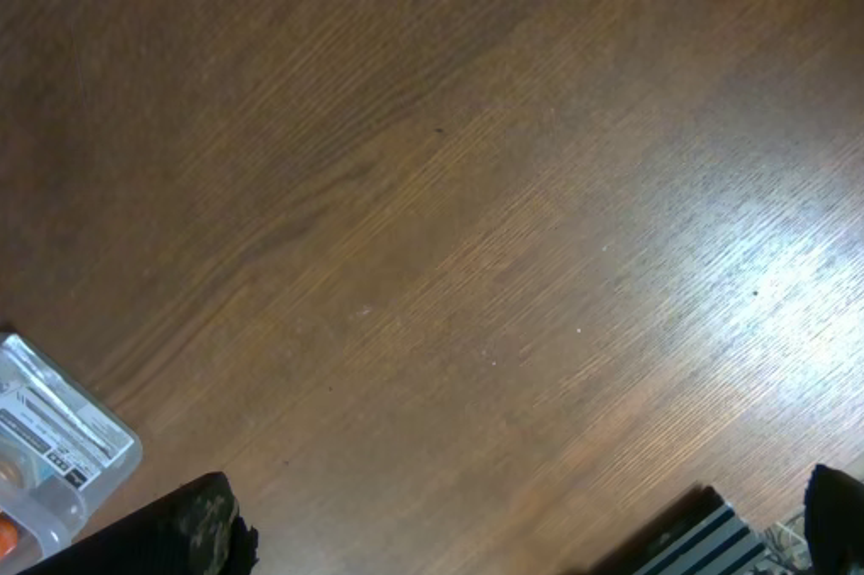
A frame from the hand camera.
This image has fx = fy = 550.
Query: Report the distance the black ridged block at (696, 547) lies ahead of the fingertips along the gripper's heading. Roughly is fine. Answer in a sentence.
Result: The black ridged block at (696, 547) is 8 in ahead.
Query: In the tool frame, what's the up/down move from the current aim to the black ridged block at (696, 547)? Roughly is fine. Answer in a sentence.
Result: Jog 10 in down.
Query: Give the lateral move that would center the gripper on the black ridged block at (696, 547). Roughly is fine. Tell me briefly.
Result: 5 in to the right, more or less.
